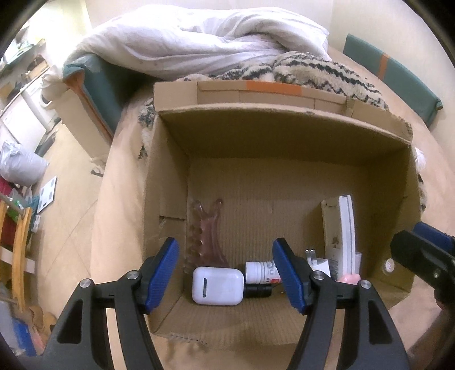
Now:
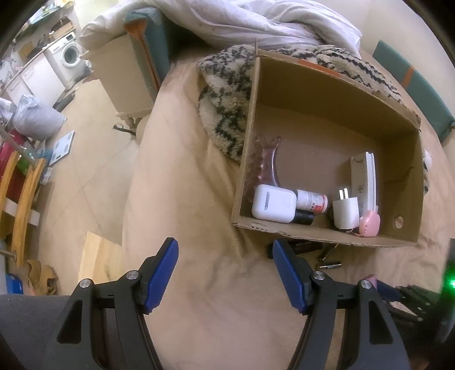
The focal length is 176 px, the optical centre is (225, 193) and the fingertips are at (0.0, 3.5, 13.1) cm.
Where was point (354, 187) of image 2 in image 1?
[327, 240]
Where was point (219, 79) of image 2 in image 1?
[149, 135]
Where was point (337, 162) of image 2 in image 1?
[303, 212]
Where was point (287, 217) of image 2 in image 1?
[233, 300]
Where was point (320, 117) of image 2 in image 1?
[275, 158]
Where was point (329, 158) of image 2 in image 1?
[292, 209]
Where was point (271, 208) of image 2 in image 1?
[210, 295]
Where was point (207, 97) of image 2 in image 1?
[144, 156]
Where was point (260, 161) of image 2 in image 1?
[199, 234]
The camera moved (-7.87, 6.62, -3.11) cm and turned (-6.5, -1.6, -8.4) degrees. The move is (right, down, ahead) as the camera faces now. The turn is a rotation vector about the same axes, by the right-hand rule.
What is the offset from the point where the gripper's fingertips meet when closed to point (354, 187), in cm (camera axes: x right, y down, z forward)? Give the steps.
In image 1: (327, 240)
Lens distortion: too large to triangulate
Estimated depth ~ 22.8 cm
Right of the camera ~ 20.7 cm
Down from the camera ~ -1.0 cm
Offset = (right, down, depth) - fingertips = (20.7, -1.0, 22.8) - (0.0, 3.5, 13.1) = (20.7, -4.5, 9.7) cm
Is that point where the fingertips would close? no
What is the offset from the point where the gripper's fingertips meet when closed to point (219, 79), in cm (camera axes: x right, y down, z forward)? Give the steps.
In image 1: (149, 135)
Lens distortion: too large to triangulate
Estimated depth ~ 26.0 cm
Right of the camera ~ -1.1 cm
Down from the camera ~ -19.9 cm
Offset = (right, down, depth) - fingertips = (-1.1, -19.9, 26.0) - (0.0, 3.5, 13.1) = (-1.1, -23.4, 12.9) cm
Is that point where the fingertips would close? no
